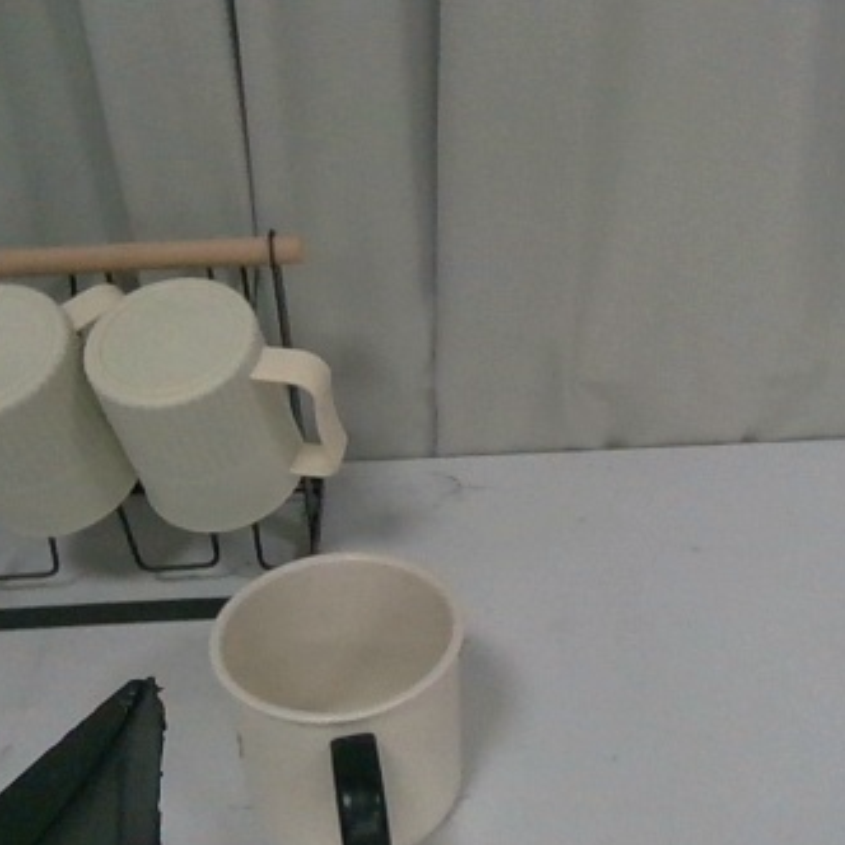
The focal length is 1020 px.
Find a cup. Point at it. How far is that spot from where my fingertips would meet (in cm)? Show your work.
Where the fingertips would meet: pixel (534, 685), depth: about 10.0 cm
Cup: pixel (337, 647), depth: about 43.9 cm
Forward = object depth - fingertip depth = 43.9 - 10.0 = 33.9 cm
Right of the fingertips: about -5.9 cm
Down from the fingertips: about 6.0 cm
Total distance = sqrt(forward^2 + right^2 + down^2) = sqrt(33.9^2 + (-5.9)^2 + 6.0^2) = 34.9 cm
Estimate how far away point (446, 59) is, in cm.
49.1
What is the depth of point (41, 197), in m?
0.518
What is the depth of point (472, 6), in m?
0.478
